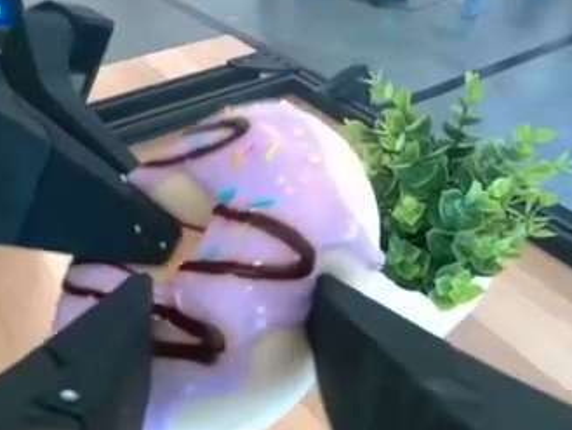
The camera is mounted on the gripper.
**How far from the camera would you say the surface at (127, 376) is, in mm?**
79

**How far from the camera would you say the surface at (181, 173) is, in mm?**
129

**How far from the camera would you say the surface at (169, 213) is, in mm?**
133

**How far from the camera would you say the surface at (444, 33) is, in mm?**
3277

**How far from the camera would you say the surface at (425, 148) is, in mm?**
313

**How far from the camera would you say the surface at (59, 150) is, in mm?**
124

